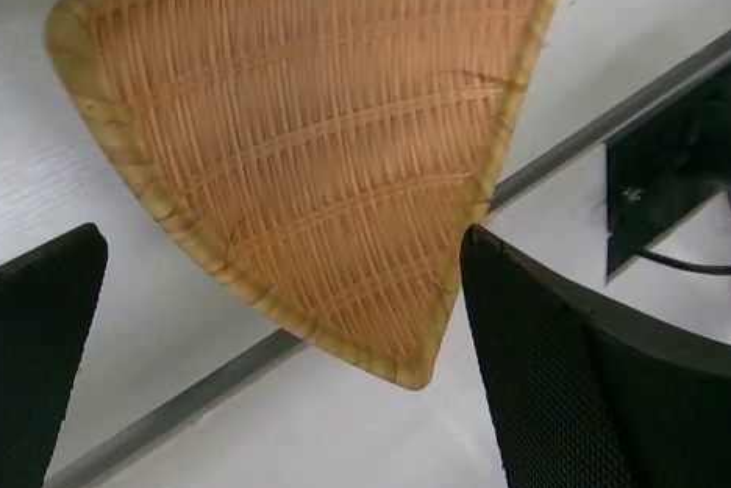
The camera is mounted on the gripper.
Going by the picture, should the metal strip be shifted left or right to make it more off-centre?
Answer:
left
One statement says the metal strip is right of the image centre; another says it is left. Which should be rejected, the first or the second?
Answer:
the first
